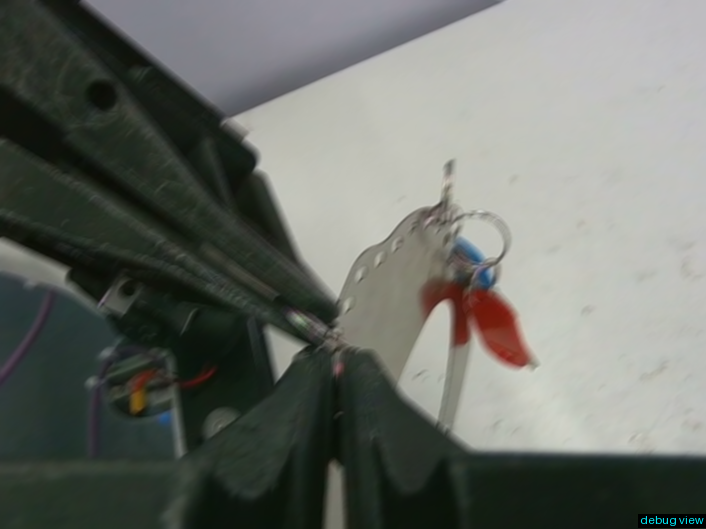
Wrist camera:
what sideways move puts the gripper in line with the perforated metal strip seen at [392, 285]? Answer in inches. Right by 0.6 in.
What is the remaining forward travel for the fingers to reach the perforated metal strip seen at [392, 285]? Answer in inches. 1.0 in.
